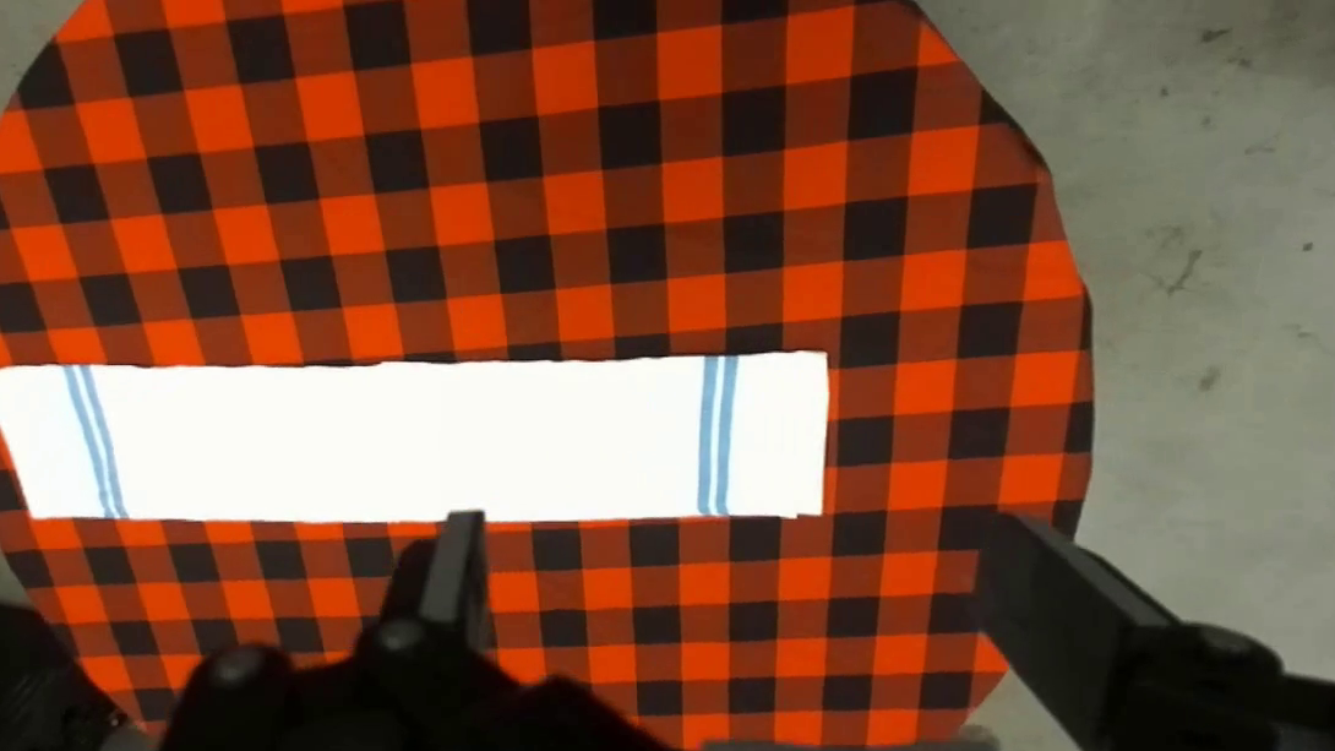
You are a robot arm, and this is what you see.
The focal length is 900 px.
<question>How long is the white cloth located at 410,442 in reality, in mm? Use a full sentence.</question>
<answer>The true length of the white cloth located at 410,442, not its pixel size, is 670 mm.</answer>
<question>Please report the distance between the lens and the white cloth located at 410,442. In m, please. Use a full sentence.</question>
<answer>The distance from the camera to the white cloth located at 410,442 is 0.720 m.</answer>
